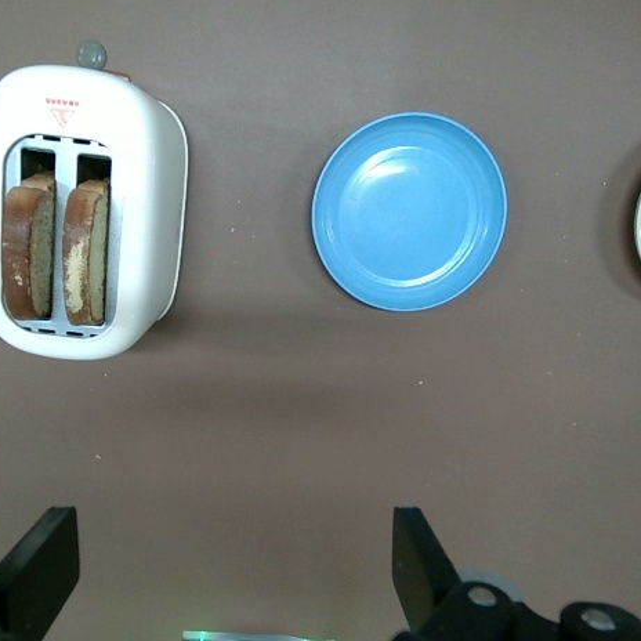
**Forward gap along the gripper's axis between gripper tips and the tan bread slice at [90, 202]?**
about 211 mm

**How much lateral travel brings the tool tip in line with the tan bread slice at [90, 202]?**
left by 113 mm

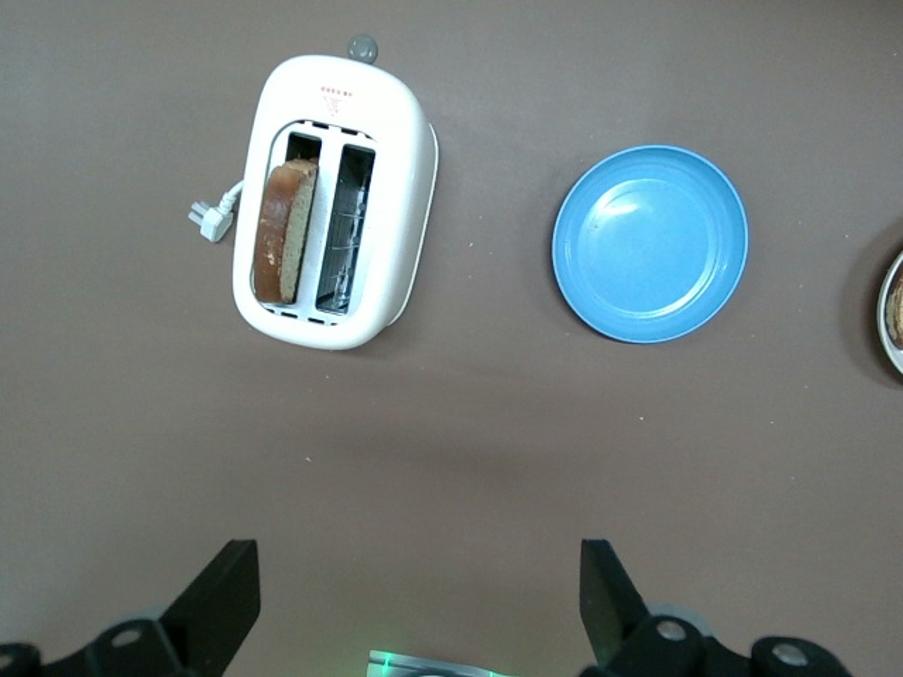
**Forward gap along the gripper's axis between gripper tips and the toaster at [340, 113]?**
about 255 mm

**How much lateral travel brings the tool tip in line with the toaster?**
left by 75 mm

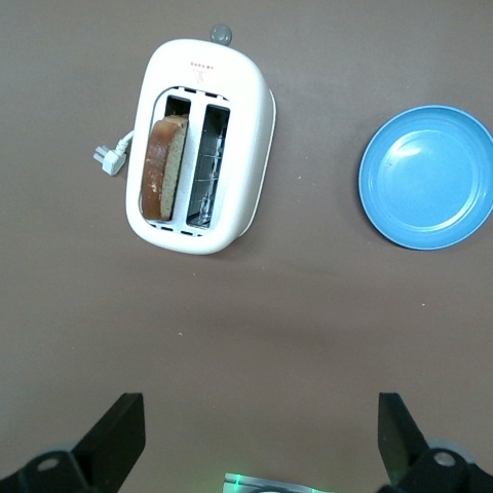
**Forward gap along the gripper's axis between gripper tips and the toaster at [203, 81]?**
about 254 mm

**How much lateral travel brings the tool tip in line with the toaster?**
left by 75 mm

